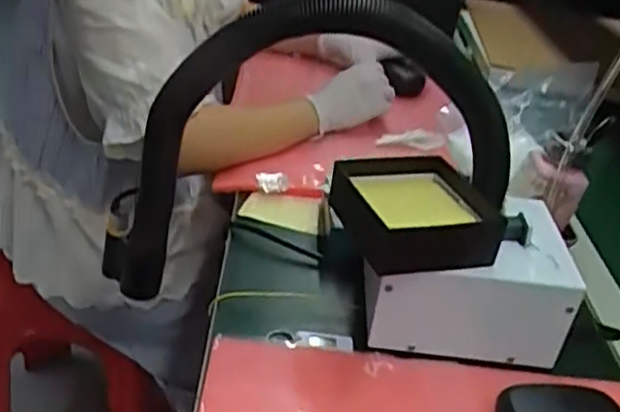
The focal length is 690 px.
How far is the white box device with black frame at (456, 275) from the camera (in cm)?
56.5
